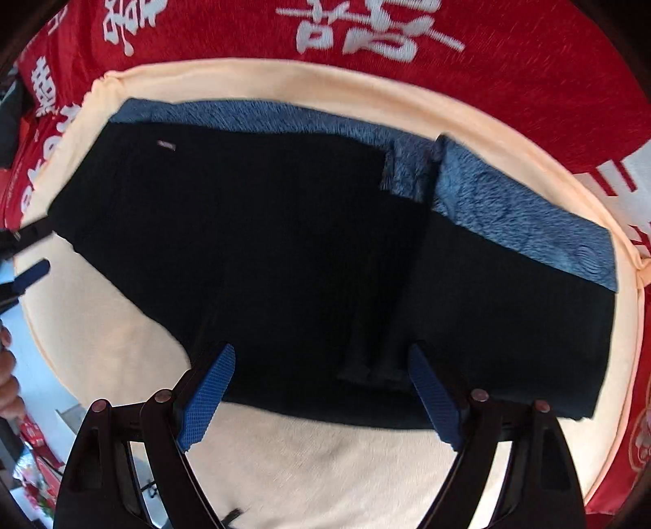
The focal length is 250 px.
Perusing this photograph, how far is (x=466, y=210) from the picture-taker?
117 millimetres

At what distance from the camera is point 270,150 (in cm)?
16.0

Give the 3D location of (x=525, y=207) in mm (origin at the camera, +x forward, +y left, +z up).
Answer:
(114, -129, 44)

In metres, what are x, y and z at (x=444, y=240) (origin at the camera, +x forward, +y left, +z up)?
(0.116, -0.063, 0.019)

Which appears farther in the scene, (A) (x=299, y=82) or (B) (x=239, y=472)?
(A) (x=299, y=82)

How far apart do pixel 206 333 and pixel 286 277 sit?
6.3 centimetres

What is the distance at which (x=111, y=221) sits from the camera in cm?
16.7

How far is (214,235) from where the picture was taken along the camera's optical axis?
15.4 cm

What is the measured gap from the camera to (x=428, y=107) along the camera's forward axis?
0.17 meters

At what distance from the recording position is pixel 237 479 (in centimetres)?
14.0

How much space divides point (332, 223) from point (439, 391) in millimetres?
105

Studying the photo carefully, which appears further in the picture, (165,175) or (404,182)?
(165,175)

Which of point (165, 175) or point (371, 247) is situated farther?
point (165, 175)

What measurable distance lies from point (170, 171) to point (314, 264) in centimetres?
15.1

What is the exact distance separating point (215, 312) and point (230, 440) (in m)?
0.10

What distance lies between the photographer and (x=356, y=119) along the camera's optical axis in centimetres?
16.4

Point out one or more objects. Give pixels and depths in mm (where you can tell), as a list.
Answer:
- floor [44,391]
- cream cloth [326,468]: 134 mm

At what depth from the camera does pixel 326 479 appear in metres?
0.13
